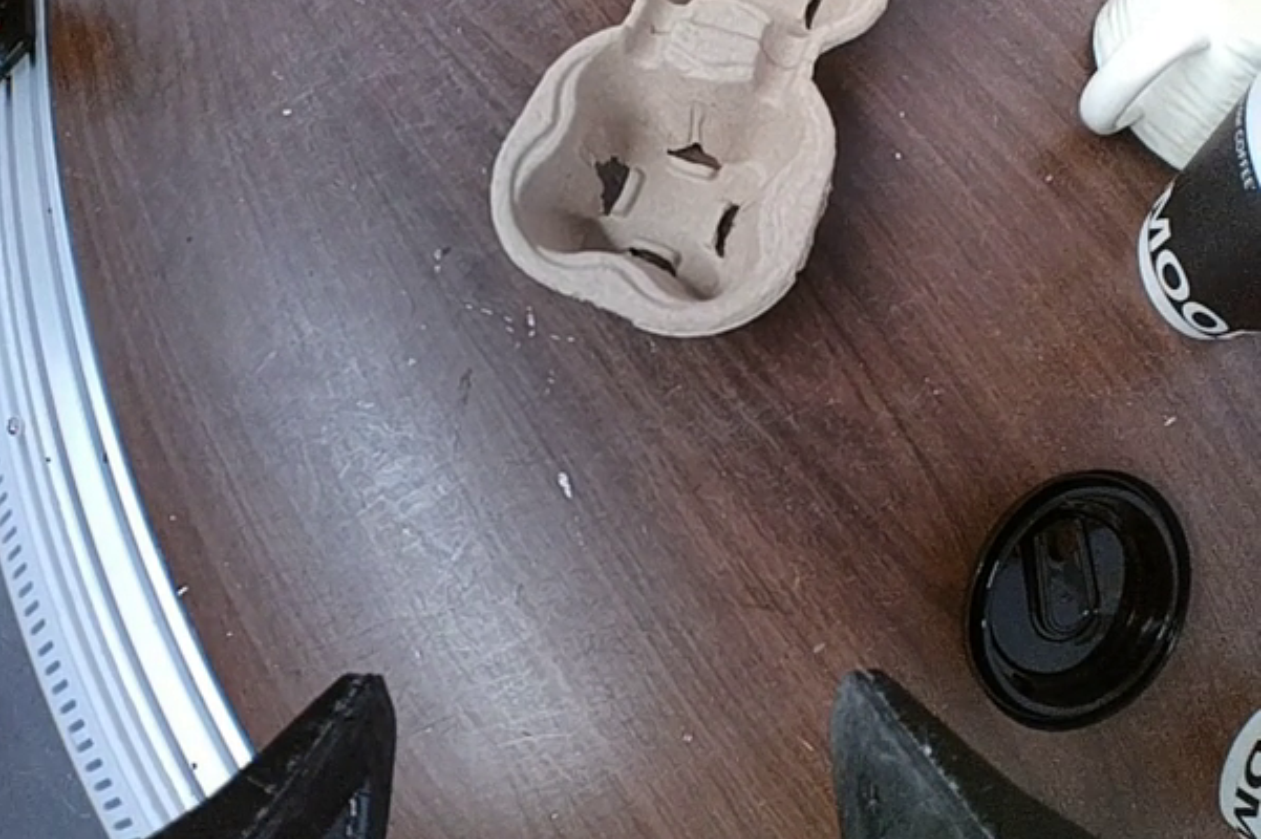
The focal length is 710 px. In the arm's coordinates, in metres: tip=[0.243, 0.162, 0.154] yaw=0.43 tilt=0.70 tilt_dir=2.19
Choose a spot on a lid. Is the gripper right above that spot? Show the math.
Lid: pixel (1081, 586)
Spot straight below the gripper: (679, 609)
Offset right in the picture ≈ 0.144 m
Offset up in the picture ≈ -0.005 m (measured parallel to the ground, though from here the point appears above the landing spot)
Picture right, in the arm's axes = (cos(yaw), sin(yaw)) = (cos(0.43), sin(0.43)) = (0.909, 0.417)
Picture up, in the arm's axes = (-sin(yaw), cos(yaw)) = (-0.417, 0.909)
Move = offset right × picture right + offset up × picture up = 0.144 × (0.909, 0.417) + (-0.005) × (-0.417, 0.909) = (0.133, 0.056) m
Target = tip + move = (0.243, 0.162) + (0.133, 0.056) = (0.376, 0.218) m
Distance to move = √(0.133² + 0.056²) = 0.144 m
Lined up (within 0.02 m)? 0.144 ≥ 0.02, so no
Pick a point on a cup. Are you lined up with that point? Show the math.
Cup: pixel (1180, 28)
Spot straight below the gripper: (679, 609)
Offset right in the picture ≈ 0.189 m
Offset up in the picture ≈ 0.170 m
Picture right, in the arm's axes = (cos(yaw), sin(yaw)) = (cos(0.43), sin(0.43)) = (0.909, 0.417)
Picture up, in the arm's axes = (-sin(yaw), cos(yaw)) = (-0.417, 0.909)
Move = offset right × picture right + offset up × picture up = 0.189 × (0.909, 0.417) + 0.170 × (-0.417, 0.909) = (0.101, 0.233) m
Target = tip + move = (0.243, 0.162) + (0.101, 0.233) = (0.344, 0.395) m
Distance to move = √(0.101² + 0.233²) = 0.254 m
Lined up (within 0.02 m)? 0.254 ≥ 0.02, so no
